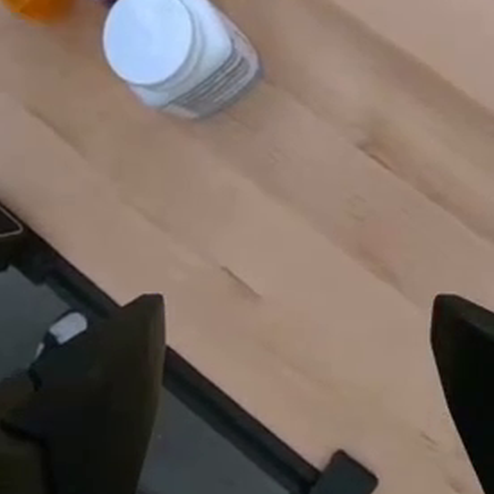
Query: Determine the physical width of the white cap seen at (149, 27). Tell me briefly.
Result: Roughly 39 millimeters.
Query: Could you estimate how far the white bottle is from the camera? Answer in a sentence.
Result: The depth is 228 millimeters.
